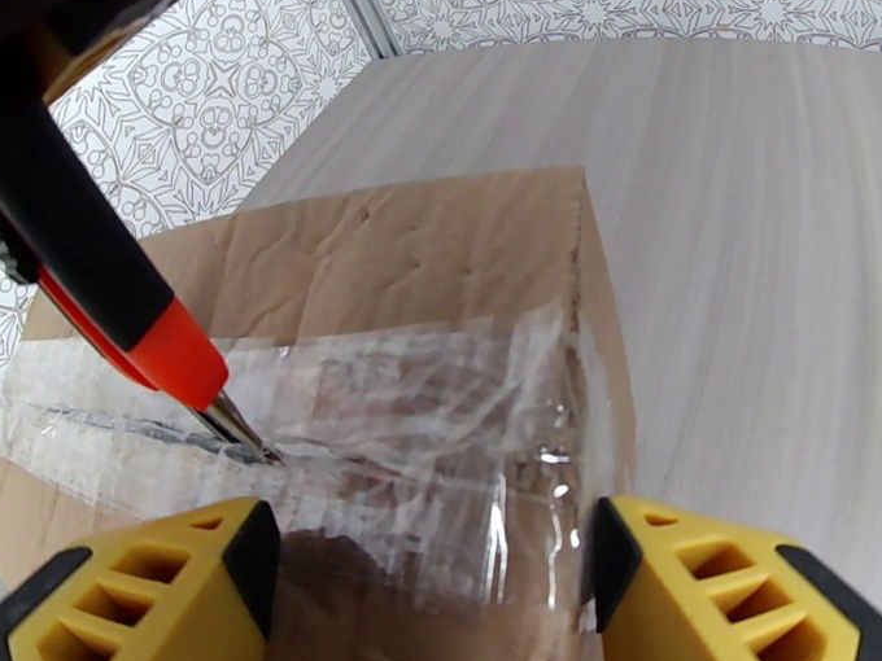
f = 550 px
To measure how far the red-and-black utility knife at x=95, y=265 is from the gripper, holding the tape's zero end at the gripper, which way would the tape run as seen from the camera, left or right?
Left
If only the right half of the picture were blacked out, would the red-and-black utility knife at x=95, y=265 be mostly blacked out too?
No
